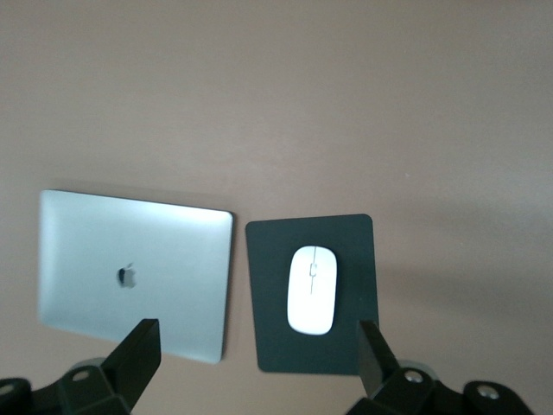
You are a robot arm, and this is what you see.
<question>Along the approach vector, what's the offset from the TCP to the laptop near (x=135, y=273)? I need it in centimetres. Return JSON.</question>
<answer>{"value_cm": 30.4}</answer>
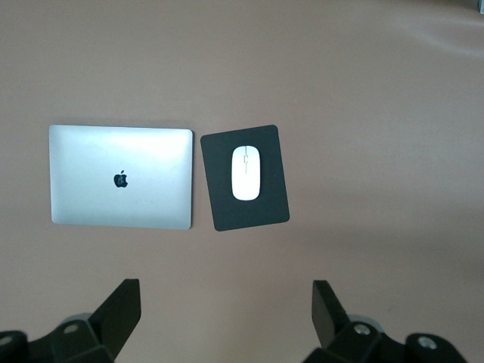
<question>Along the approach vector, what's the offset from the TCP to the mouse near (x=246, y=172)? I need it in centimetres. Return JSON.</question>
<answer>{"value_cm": 44.6}</answer>
